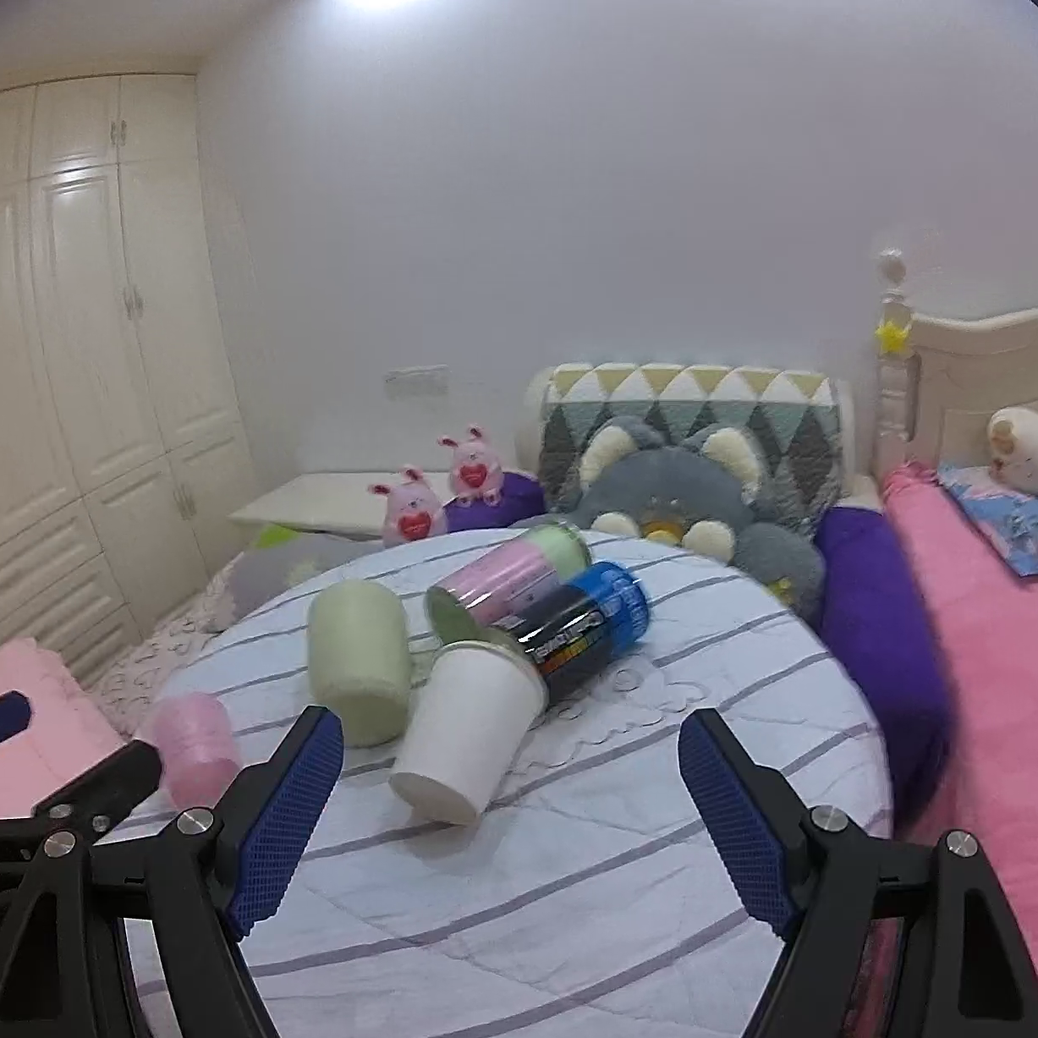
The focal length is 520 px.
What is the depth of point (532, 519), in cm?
106.4
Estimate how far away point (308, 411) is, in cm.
171.3
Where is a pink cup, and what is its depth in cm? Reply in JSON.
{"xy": [186, 727], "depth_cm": 27.3}
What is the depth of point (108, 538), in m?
1.465
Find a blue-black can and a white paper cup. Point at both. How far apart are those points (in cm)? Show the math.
Blue-black can: pixel (595, 616), depth: about 33.4 cm
White paper cup: pixel (482, 696), depth: about 27.7 cm
Offset across the image: about 8.0 cm
Depth offset = 33.4 - 27.7 = 5.7 cm
Straight-line distance = sqrt(offset across the image^2 + depth offset^2) = sqrt(8.0^2 + 5.7^2) = 9.8 cm
